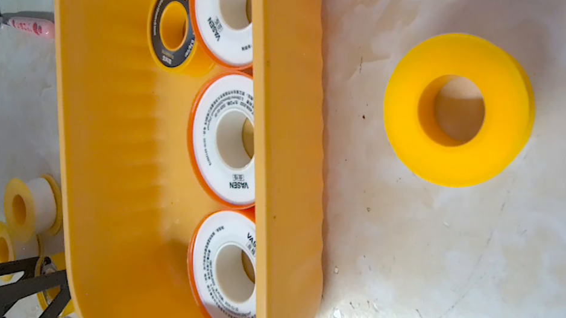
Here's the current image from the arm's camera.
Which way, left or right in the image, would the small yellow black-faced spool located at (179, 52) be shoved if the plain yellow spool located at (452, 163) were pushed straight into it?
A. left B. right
A
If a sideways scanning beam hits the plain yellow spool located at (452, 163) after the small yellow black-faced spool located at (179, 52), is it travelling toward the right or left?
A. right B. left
A
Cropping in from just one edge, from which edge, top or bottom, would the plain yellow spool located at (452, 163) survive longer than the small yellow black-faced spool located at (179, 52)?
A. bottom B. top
B
